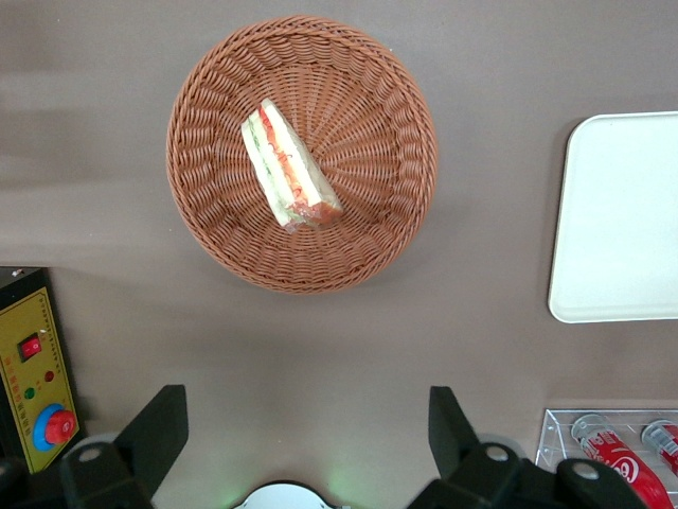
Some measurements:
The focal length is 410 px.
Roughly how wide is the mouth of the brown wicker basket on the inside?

27.2cm

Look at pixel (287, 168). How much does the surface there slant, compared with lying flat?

45 deg

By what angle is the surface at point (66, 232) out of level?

0 deg

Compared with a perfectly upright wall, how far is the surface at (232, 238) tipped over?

30 deg

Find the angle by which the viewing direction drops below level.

72 deg

